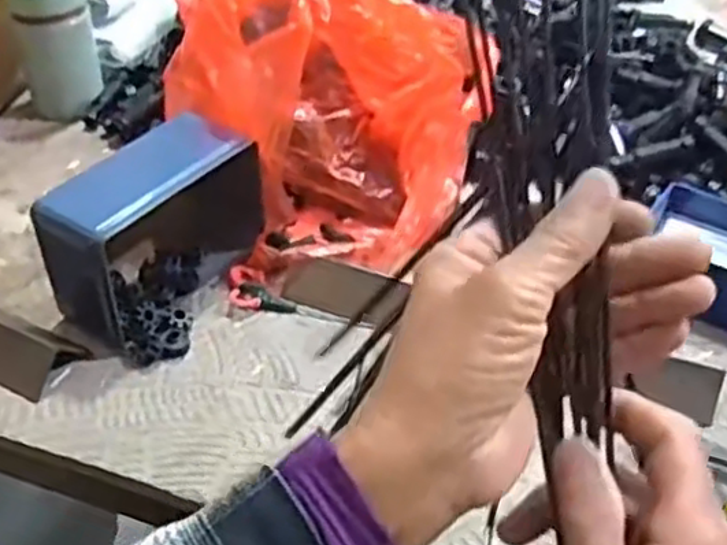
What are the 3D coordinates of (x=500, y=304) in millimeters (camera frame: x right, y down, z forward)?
(41, 10, 260)

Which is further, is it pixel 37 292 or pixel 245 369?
pixel 37 292

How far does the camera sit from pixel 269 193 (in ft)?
1.960

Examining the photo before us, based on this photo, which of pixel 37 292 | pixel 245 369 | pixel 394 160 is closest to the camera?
pixel 245 369

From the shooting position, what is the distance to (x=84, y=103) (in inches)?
30.43

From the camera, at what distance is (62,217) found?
49.4 cm

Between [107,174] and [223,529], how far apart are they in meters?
0.345

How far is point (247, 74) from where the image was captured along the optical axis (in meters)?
0.584

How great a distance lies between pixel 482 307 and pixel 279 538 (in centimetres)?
9.3

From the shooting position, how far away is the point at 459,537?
17.58 inches

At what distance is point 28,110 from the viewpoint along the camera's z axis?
0.787 meters

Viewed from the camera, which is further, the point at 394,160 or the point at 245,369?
the point at 394,160

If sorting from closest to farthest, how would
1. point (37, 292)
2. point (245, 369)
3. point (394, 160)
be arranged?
1. point (245, 369)
2. point (37, 292)
3. point (394, 160)

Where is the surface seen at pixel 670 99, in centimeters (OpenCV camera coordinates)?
(26.2, -14.7, 76.2)

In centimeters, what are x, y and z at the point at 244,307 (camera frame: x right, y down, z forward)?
(-8.4, 2.5, 58.2)

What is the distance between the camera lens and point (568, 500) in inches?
11.03

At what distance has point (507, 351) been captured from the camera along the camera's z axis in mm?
256

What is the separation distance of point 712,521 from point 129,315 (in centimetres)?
38.7

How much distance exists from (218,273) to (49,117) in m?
0.281

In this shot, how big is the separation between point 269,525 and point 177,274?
0.371 meters

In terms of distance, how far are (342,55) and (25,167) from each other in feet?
0.941

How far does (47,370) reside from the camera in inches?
20.07
